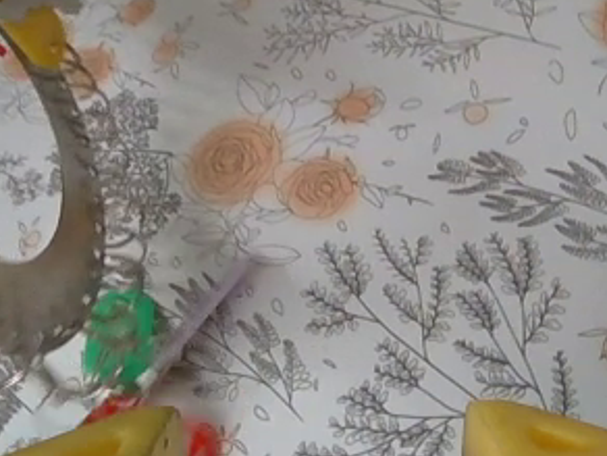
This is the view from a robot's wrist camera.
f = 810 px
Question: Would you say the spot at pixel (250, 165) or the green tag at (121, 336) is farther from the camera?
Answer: The spot at pixel (250, 165) lies farther out.

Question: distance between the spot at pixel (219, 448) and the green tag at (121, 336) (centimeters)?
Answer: It comes to 4.9 centimeters.

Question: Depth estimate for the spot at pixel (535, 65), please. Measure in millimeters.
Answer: Somewhere near 303 millimeters.

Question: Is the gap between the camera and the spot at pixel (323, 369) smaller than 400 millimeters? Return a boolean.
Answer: True

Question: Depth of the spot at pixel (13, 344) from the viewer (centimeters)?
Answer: Estimated at 21.5 centimeters.

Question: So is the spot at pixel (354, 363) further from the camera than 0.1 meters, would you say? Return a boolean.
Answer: True

